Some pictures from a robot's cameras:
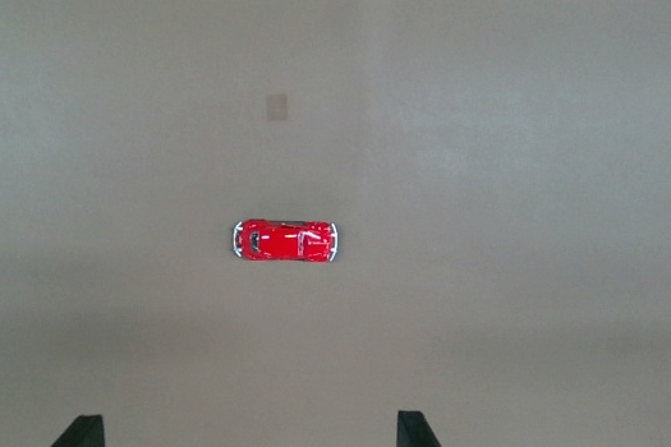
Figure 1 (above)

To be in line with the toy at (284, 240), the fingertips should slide 9mm right.
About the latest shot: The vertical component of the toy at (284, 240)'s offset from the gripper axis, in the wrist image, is 23mm up.
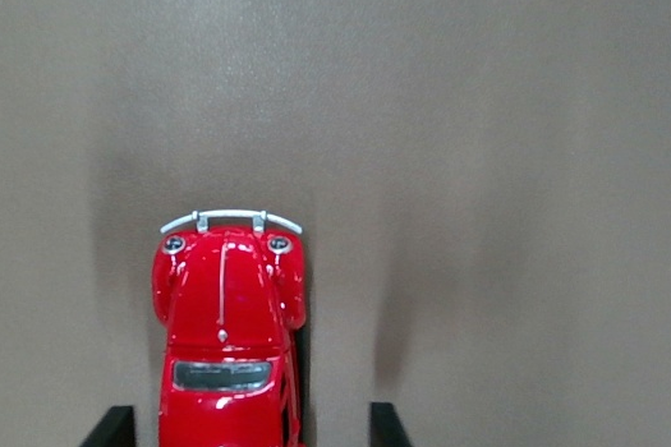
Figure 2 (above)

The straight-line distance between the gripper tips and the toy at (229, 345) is 44mm.
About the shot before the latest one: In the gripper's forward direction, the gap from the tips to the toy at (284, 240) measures 386mm.
